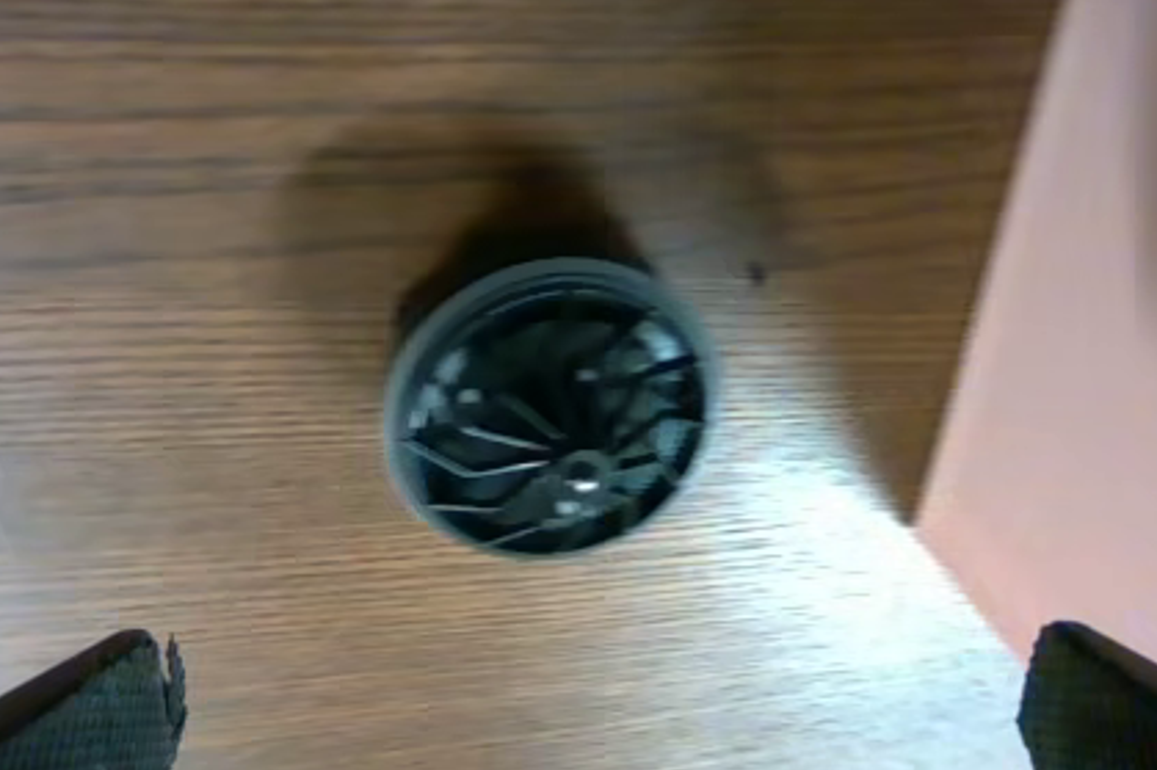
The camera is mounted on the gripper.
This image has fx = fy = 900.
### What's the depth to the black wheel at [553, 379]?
0.136 m

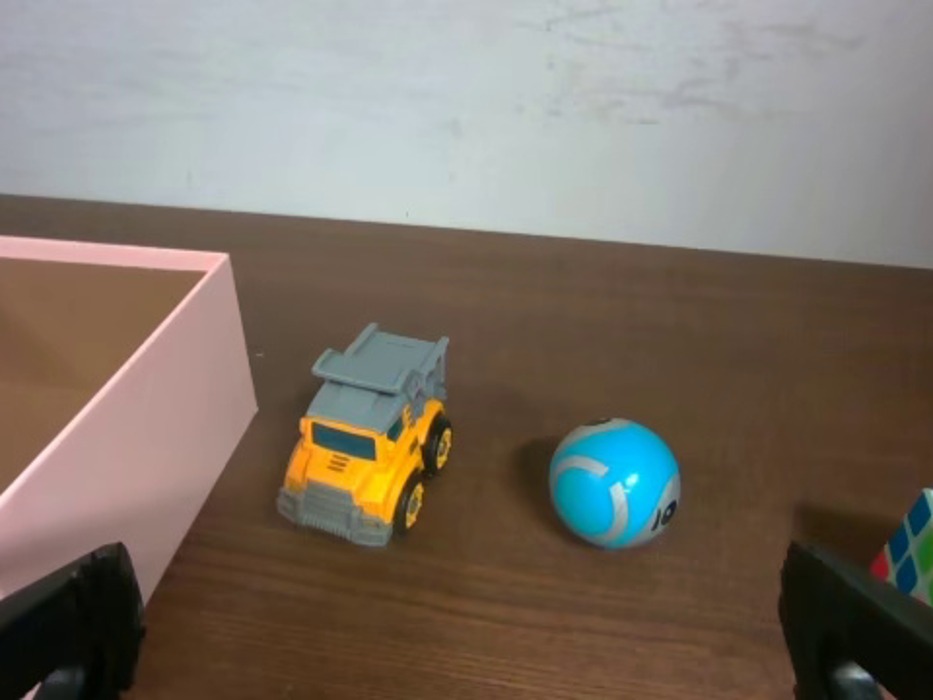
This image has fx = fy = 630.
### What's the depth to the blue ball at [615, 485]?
0.272 m

